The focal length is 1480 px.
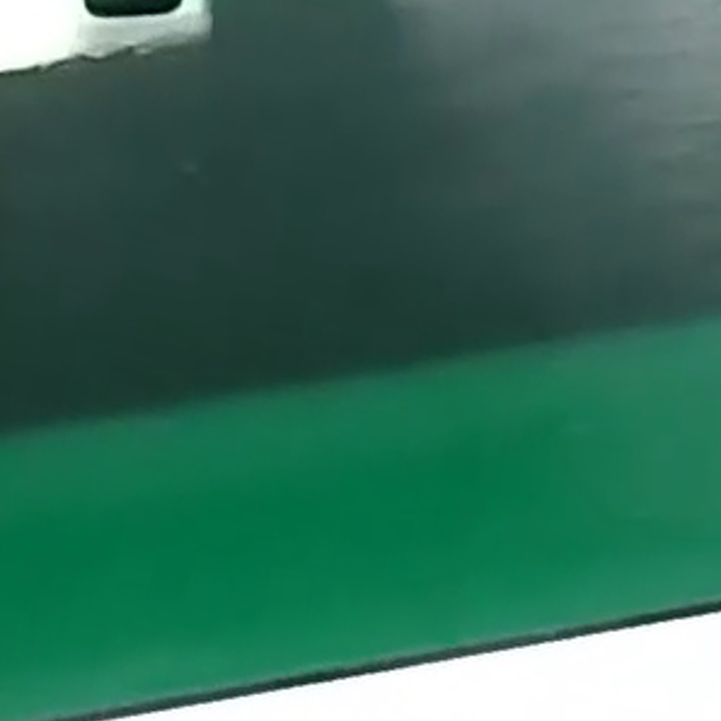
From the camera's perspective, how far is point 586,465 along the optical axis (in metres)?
0.371

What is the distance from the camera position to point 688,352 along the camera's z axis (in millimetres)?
397

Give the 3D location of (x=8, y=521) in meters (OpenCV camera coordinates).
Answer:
(-0.086, 0.040, 0.357)

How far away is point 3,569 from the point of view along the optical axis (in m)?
0.348

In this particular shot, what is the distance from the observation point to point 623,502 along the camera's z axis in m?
0.364

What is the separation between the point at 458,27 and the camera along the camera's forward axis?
508 mm

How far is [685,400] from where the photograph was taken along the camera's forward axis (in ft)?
1.259

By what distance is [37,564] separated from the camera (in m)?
0.348

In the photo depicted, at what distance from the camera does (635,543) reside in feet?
1.166

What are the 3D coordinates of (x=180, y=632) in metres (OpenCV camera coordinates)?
(-0.041, 0.063, 0.335)

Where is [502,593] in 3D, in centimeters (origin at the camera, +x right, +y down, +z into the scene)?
(3.3, 5.5, 34.7)

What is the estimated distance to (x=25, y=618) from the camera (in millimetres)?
339
